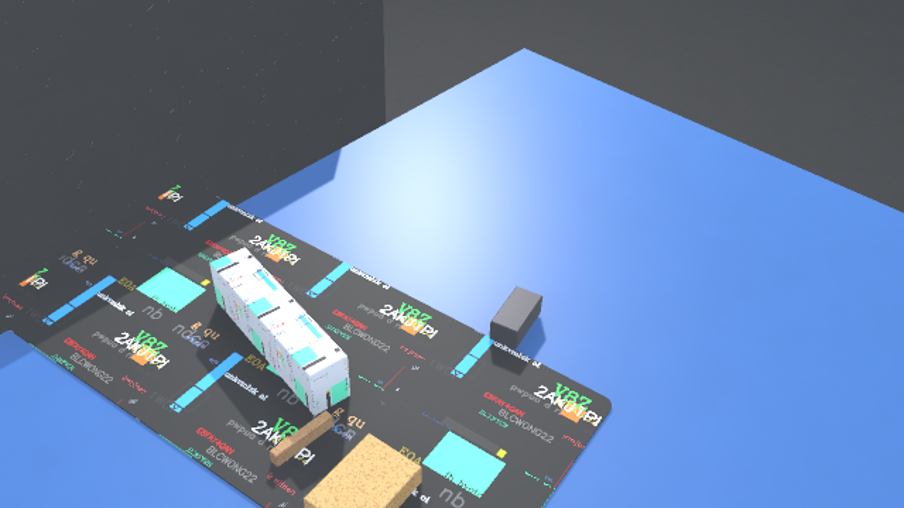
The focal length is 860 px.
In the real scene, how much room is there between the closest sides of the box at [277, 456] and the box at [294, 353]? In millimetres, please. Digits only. 11
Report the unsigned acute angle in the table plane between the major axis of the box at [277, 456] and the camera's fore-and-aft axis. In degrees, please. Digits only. 42
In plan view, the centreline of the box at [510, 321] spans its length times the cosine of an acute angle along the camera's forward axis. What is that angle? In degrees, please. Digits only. 27
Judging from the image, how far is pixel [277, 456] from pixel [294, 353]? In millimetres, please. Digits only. 86
